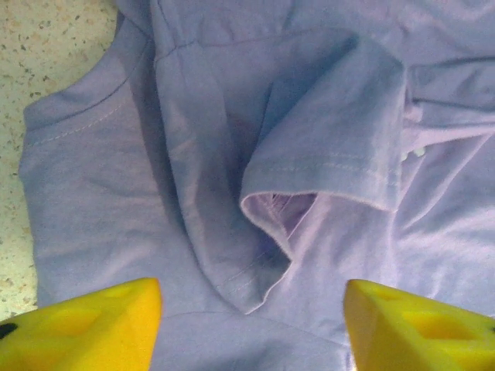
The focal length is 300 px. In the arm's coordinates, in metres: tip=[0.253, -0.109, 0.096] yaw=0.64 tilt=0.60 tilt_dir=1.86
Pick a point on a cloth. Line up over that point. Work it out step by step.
Cloth: at (220, 162)
Where the gripper would land: (218, 255)
Gap right in the picture ≈ 0.000 m
Gap up in the picture ≈ 0.054 m
Picture right, in the arm's axes = (cos(yaw), sin(yaw)) = (cos(0.64), sin(0.64)) = (0.802, 0.597)
Picture up, in the arm's axes = (-sin(yaw), cos(yaw)) = (-0.597, 0.802)
Move = gap right * picture right + gap up * picture up = 0.000 * (0.802, 0.597) + 0.054 * (-0.597, 0.802) = (-0.032, 0.043) m
Goal = tip + move = (0.253, -0.109) + (-0.032, 0.043) = (0.221, -0.066) m
Length of the move = sqrt((-0.032)^2 + 0.043^2) = 0.054 m
Lined up to begin with (within 0.02 m)? 0.054 >= 0.02, so no
